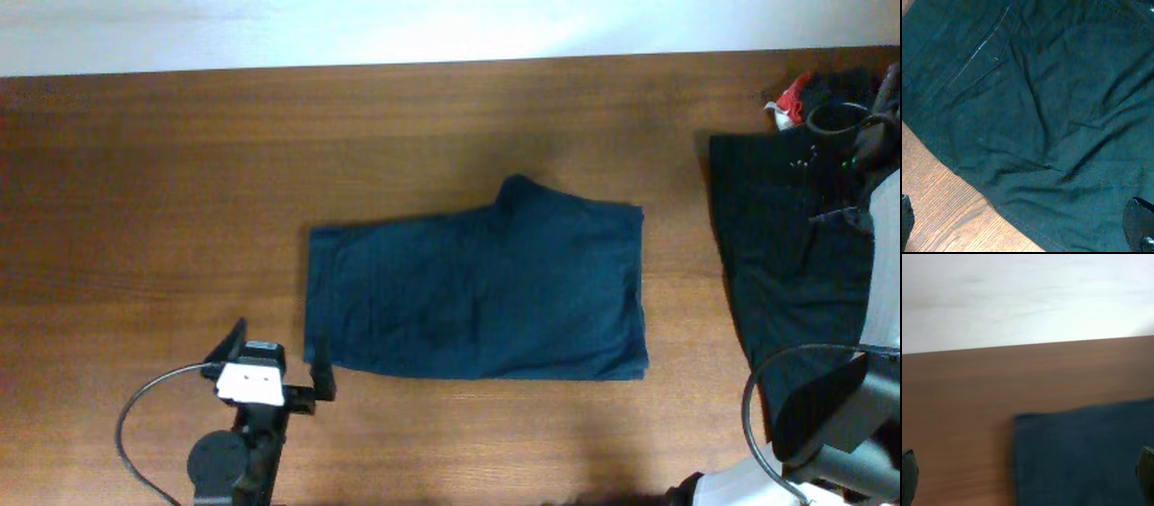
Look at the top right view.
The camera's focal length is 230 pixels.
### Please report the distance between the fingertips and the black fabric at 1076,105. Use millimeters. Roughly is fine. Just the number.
223

